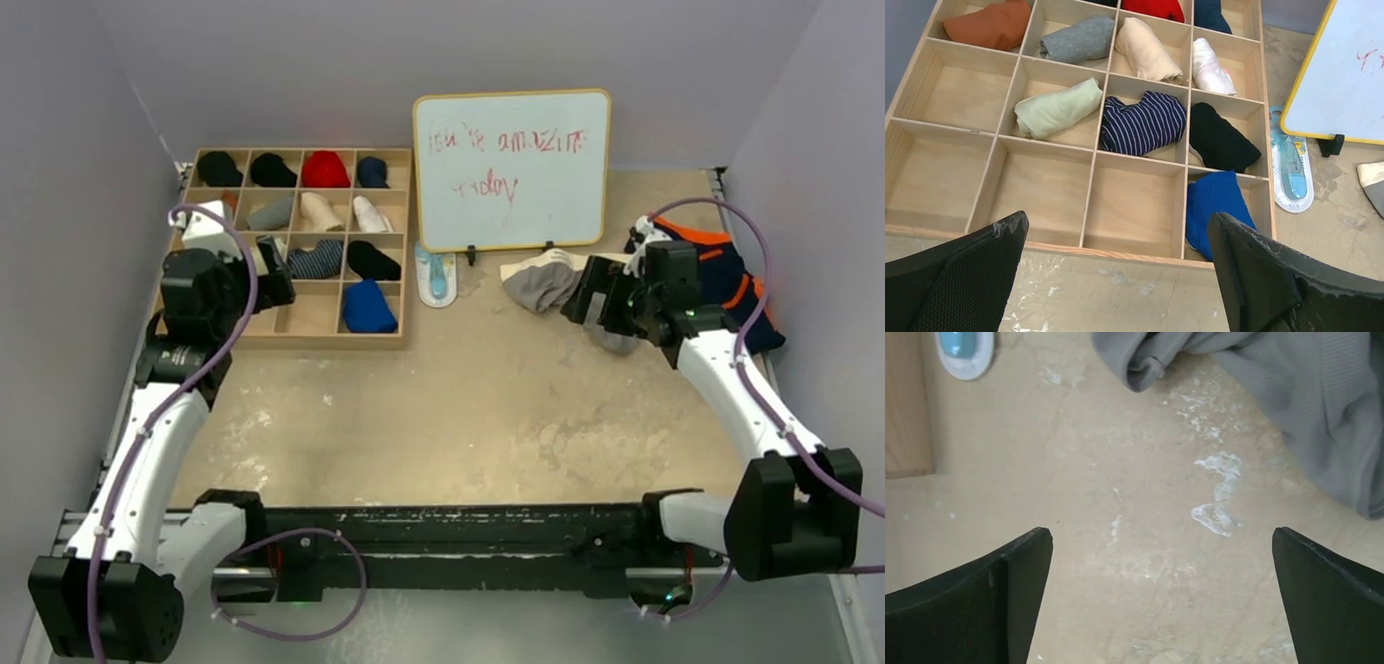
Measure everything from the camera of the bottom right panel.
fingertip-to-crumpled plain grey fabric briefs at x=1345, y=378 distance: 0.122 meters
